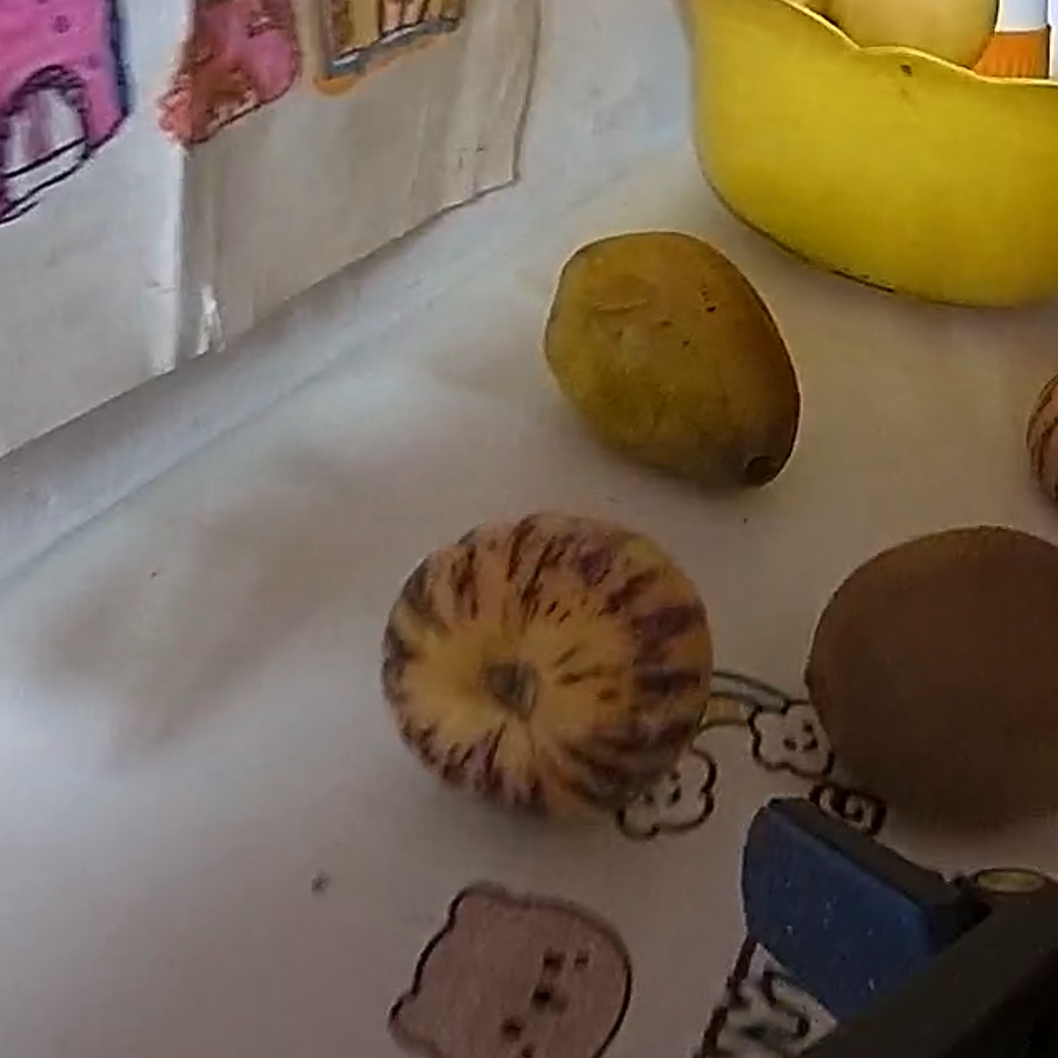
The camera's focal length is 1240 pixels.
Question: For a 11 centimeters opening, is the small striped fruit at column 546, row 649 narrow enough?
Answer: Yep.

